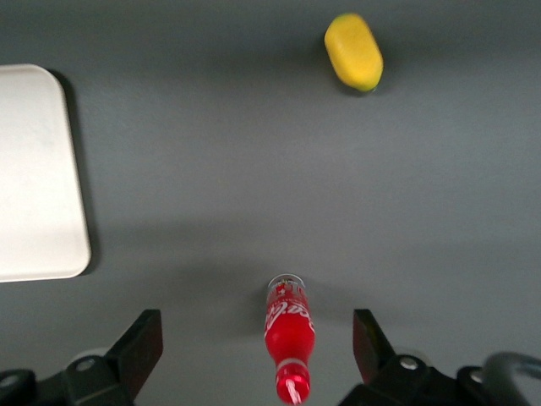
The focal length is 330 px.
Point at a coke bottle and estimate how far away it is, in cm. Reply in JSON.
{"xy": [289, 339], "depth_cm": 29.9}
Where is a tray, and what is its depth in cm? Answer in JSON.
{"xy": [34, 169], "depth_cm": 41.0}
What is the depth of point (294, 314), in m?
0.331
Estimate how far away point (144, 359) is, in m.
0.123
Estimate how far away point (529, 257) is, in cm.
43.3
